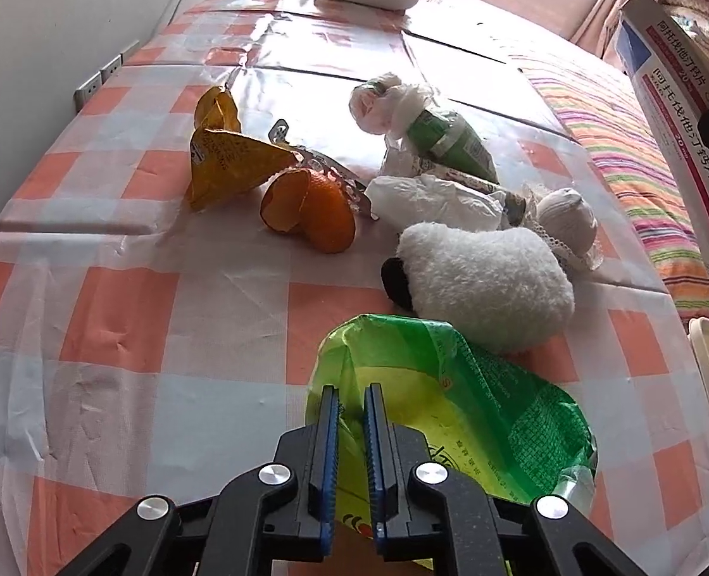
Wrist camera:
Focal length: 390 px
* **pixel of the green plastic bag:** <480, 414>
